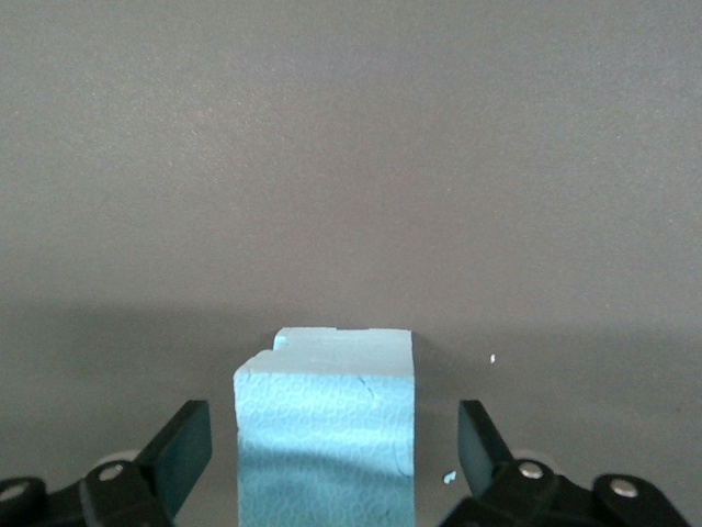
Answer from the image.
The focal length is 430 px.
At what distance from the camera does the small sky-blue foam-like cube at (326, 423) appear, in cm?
13

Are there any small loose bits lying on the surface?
Yes, there are a couple of tiny pale bits on it.

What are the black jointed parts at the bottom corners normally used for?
Gripping and holding objects

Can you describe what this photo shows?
A pale blue, foam-like block with a textured front sits on a plain grey surface between two black gripper fingers. A couple of tiny pale crumbs lie to the right of the block, and a soft shadow falls across the lower part of the scene.

